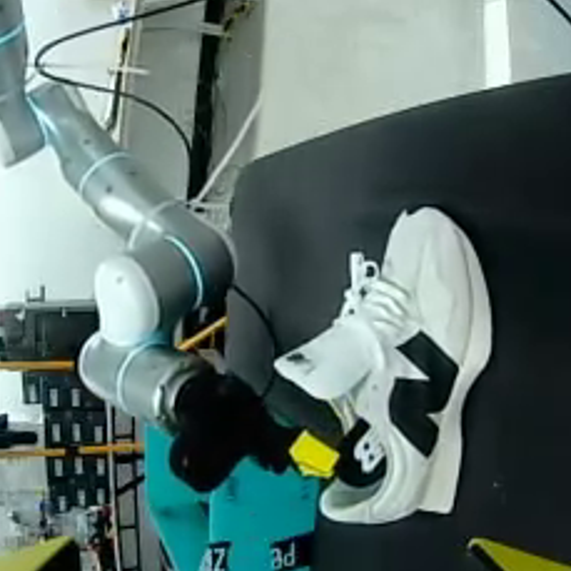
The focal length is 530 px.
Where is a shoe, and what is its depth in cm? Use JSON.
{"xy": [407, 350], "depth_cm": 43.2}
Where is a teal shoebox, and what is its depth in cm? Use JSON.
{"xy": [240, 544], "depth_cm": 66.2}
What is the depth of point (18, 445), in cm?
271.9
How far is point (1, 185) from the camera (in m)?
2.89
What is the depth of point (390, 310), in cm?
43.1
